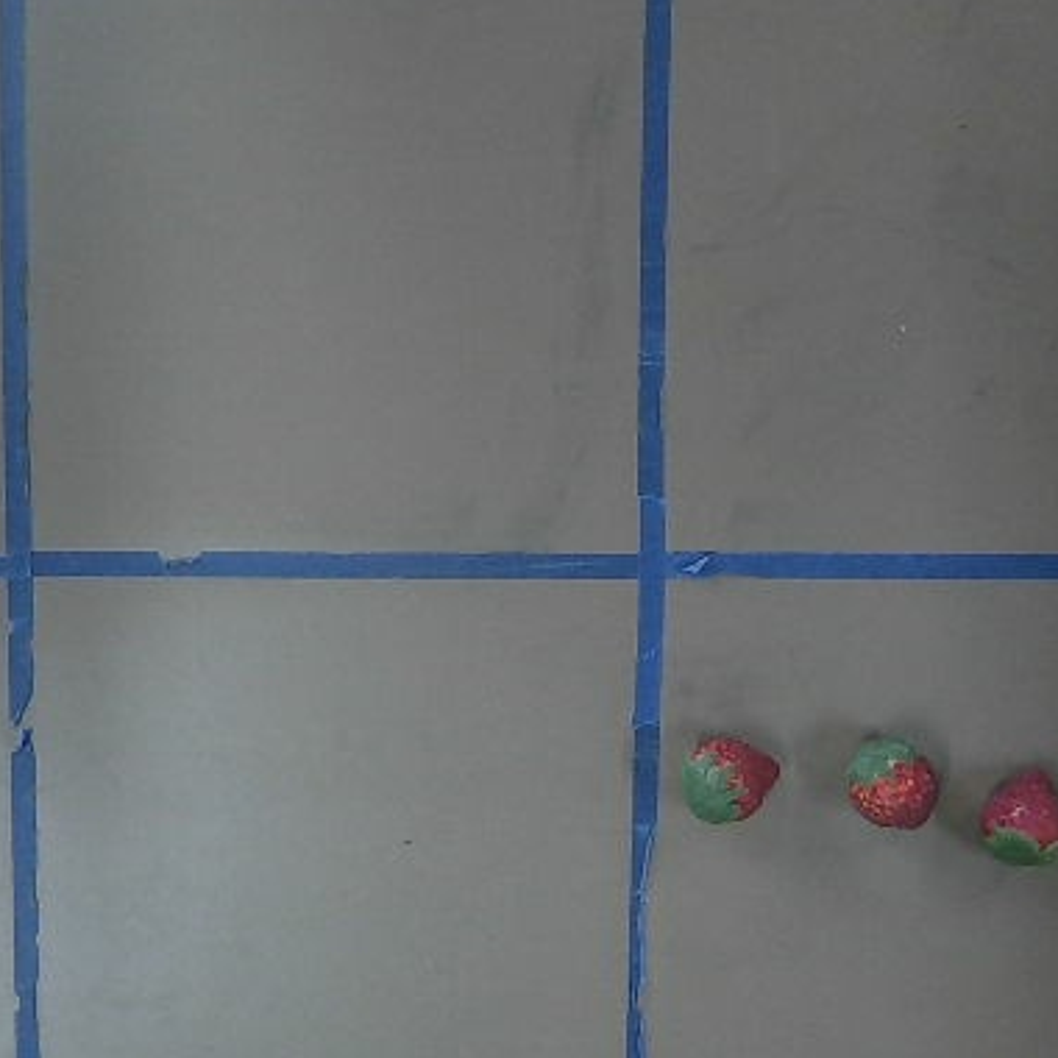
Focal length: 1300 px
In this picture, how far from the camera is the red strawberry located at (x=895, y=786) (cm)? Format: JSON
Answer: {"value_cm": 47.0}
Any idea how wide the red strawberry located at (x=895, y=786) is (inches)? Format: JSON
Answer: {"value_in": 1.2}
